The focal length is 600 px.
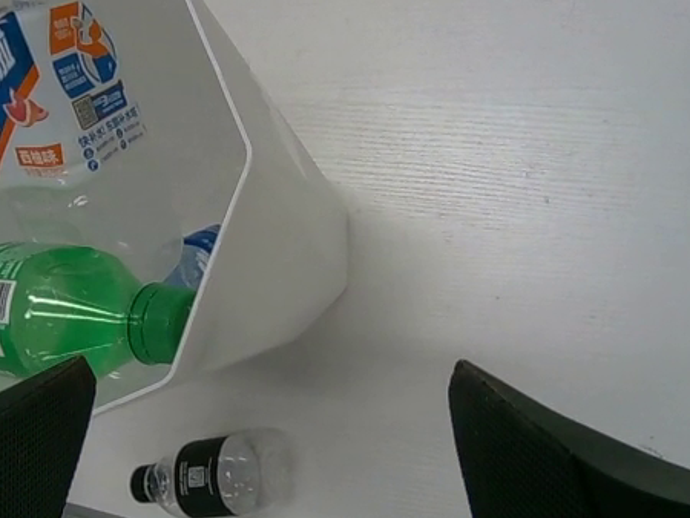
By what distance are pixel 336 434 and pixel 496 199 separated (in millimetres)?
222

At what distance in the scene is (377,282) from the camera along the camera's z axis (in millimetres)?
484

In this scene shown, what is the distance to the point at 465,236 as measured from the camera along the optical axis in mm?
471

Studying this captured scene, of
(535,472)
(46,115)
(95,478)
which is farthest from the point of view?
(95,478)

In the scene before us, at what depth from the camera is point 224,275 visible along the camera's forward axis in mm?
225

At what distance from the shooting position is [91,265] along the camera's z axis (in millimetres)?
235

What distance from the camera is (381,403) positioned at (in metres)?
0.47

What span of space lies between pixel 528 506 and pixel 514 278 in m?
0.37

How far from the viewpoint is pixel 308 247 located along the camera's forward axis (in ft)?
1.10

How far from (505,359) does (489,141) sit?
0.542ft

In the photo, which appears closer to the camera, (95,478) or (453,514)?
(453,514)

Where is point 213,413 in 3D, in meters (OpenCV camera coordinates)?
(-0.114, 0.135, 0.509)

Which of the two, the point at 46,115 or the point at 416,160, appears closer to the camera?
the point at 46,115

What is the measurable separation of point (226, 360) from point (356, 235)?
23.6cm

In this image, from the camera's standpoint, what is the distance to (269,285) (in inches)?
11.37

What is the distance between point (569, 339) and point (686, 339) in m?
0.07

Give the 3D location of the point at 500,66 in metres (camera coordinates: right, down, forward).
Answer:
(0.117, -0.145, 0.478)

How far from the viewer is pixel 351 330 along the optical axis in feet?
1.59

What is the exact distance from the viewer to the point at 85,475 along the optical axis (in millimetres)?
536

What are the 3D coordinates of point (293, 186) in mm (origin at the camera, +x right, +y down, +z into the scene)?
(-24, -33, 280)

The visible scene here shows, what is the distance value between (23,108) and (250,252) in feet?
0.36

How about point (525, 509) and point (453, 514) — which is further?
point (453, 514)

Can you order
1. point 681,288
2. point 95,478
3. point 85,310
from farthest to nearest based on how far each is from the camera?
point 95,478, point 681,288, point 85,310
